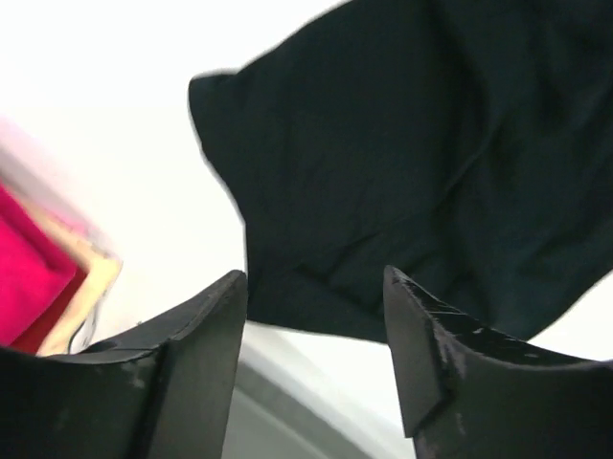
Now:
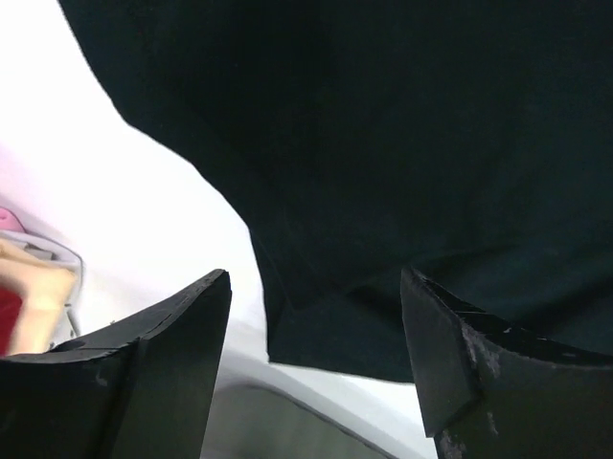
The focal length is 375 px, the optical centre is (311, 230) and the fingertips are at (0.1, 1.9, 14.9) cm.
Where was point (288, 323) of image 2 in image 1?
[261, 290]
